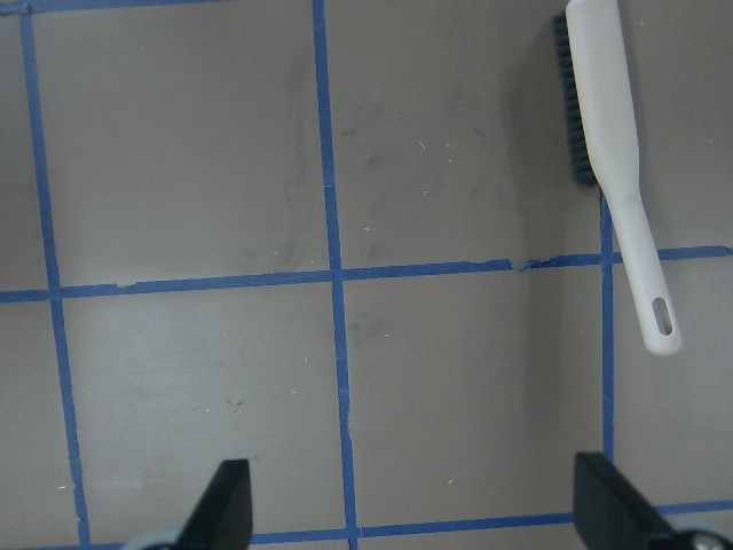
Question for the scene: gripper goes 20 inches ahead in its facing direction — is the brush handle seen at (655, 309) still beyond it? Reply YES or NO.
NO

Looking at the image, how far left or right of the fingertips is the brush handle seen at (655, 309)? In inches, please.
7.7 inches right

Relative to the claw's center line in the wrist camera, how far up or down is the brush handle seen at (655, 309)? In inches, please.
0.4 inches up

